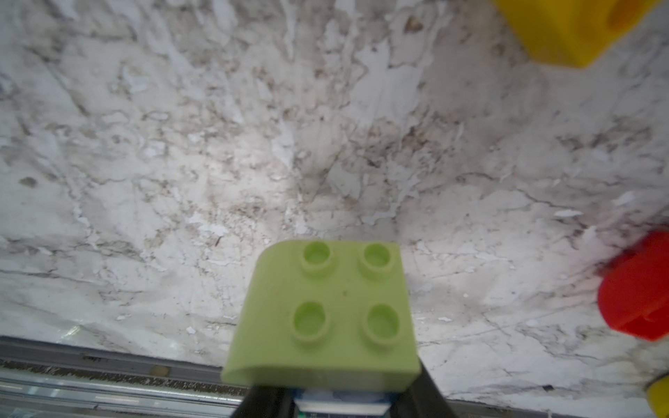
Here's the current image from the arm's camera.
Input: Is the spot at pixel (455, 241) farther from the camera than the spot at pixel (419, 119)?
Output: yes
Input: Estimate how far from the lens the spot at pixel (307, 129) is.
Output: 86 millimetres, roughly.
Input: Give me the depth of the spot at pixel (135, 340).
Output: 167 millimetres, roughly.
Input: What is the depth value of the spot at pixel (501, 92)?
Output: Depth: 80 millimetres.
